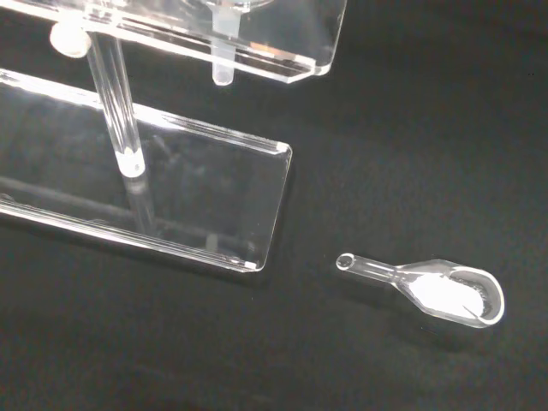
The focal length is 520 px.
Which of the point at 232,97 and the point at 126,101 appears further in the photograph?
the point at 232,97

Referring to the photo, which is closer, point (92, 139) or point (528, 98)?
point (92, 139)

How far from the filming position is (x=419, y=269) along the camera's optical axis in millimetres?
331

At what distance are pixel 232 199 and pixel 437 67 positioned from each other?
0.669ft

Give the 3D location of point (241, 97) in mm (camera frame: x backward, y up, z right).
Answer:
(-384, 80, -26)

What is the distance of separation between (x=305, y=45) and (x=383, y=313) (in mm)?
206

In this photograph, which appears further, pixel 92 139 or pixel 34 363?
pixel 92 139

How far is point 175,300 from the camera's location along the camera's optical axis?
31.6 centimetres

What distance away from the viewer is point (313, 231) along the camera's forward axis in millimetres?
347

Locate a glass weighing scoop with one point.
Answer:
(445, 291)

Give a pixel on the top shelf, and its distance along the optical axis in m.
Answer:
[223,63], 0.179 m

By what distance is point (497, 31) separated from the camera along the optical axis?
447mm

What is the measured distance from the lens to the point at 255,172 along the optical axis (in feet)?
1.176

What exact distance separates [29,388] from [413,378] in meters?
0.219

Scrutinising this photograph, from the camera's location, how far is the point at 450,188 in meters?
0.375

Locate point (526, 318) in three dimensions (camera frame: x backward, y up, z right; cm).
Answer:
(-34.2, -7.3, 16.2)

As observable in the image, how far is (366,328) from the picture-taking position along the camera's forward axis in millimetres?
325

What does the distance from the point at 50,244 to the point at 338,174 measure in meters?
0.193

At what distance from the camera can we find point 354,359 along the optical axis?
12.46 inches
